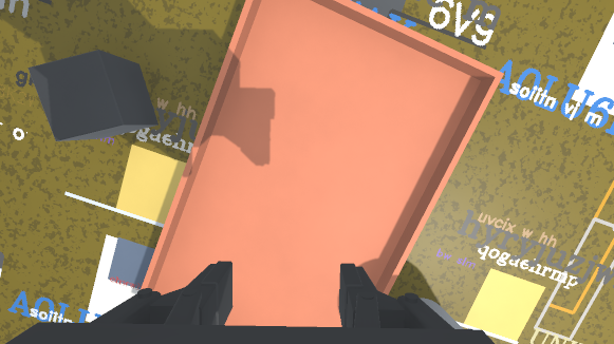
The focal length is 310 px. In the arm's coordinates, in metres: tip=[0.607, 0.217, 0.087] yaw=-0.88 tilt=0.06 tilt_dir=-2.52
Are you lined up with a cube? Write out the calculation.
Cube: pixel (93, 96)
Where the gripper would land: (298, 211)
Error right in the picture ≈ -0.133 m
Error up in the picture ≈ 0.088 m
Picture right, in the arm's axes = (cos(yaw), sin(yaw)) = (cos(-0.88), sin(-0.88)) = (0.637, -0.771)
Picture up, in the arm's axes = (-sin(yaw), cos(yaw)) = (0.771, 0.637)
Move = error right × picture right + error up × picture up = -0.133 × (0.637, -0.771) + 0.088 × (0.771, 0.637) = (-0.017, 0.159) m
New position = tip + move = (0.607, 0.217) + (-0.017, 0.159) = (0.590, 0.376) m
Length of the move = √((-0.017)² + 0.159²) = 0.160 m
Lined up (within 0.02 m)? 0.160 ≥ 0.02, so no
